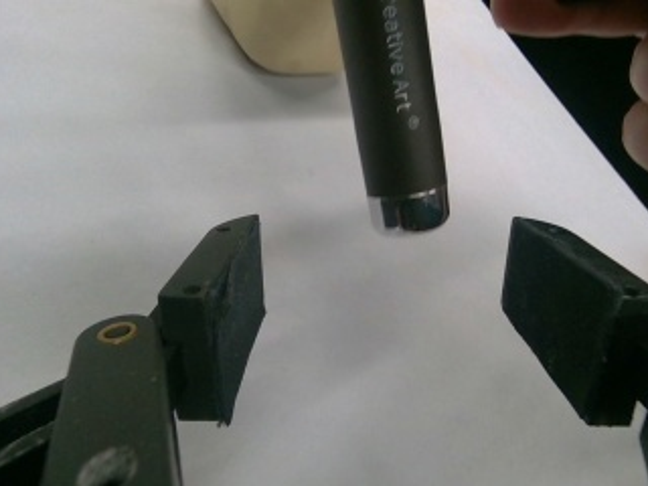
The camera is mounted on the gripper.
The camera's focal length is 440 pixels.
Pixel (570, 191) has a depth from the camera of 37.0 centimeters.
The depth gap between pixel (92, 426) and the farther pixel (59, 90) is 12.1 centimeters.
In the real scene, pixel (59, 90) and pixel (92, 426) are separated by 16.3 centimeters, point to point.
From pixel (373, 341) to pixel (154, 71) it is 15.5 centimeters.
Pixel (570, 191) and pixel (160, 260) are 34.7 centimeters apart.
